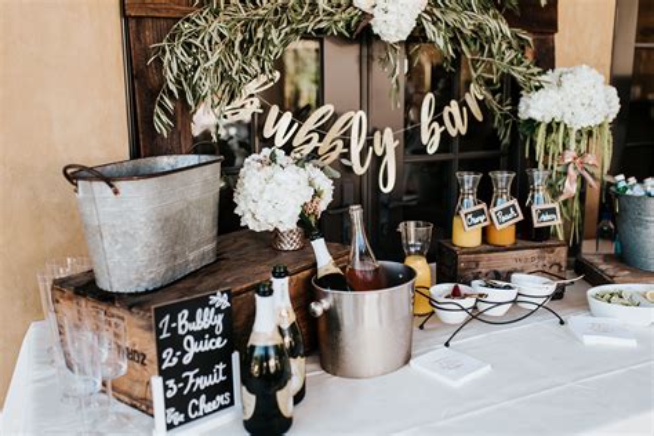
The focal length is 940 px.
What depth does the camera see the dark glass bottle at pixel 290,331 at (cm)? Return JSON.
Answer: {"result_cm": 200}
what depth is point 43,131 at
Report lengths in cm. Return JSON.
Answer: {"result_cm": 241}
Which is the more faraway one, the white hydrangea bouquet at pixel 570,131 or the wooden crate at pixel 218,275? Return JSON.
Answer: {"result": "white hydrangea bouquet"}
